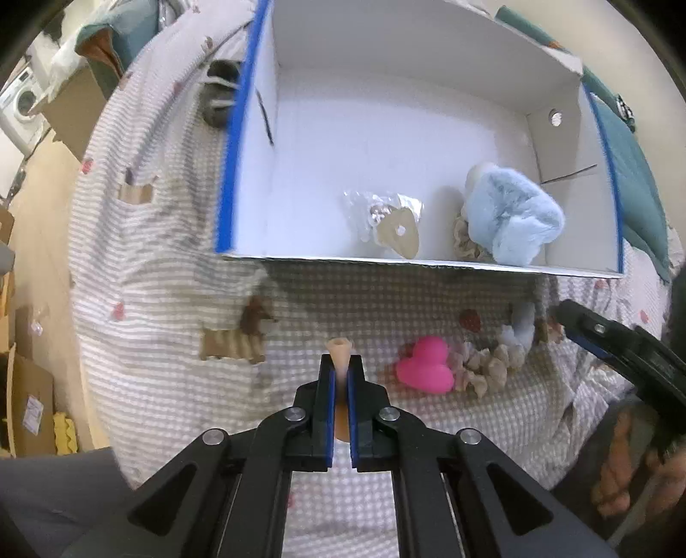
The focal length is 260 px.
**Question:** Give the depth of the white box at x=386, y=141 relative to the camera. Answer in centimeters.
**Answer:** I'd say 22.3 cm.

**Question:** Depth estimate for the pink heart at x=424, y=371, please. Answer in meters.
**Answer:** Close to 0.169 m.

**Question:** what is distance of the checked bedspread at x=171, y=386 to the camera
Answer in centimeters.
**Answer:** About 17.2 cm from the camera.

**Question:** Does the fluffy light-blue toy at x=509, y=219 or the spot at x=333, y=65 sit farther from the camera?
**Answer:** the spot at x=333, y=65

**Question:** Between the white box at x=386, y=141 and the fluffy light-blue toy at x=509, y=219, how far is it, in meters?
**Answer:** roughly 0.137 m

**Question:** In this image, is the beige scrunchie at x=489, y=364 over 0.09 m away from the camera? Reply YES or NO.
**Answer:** YES

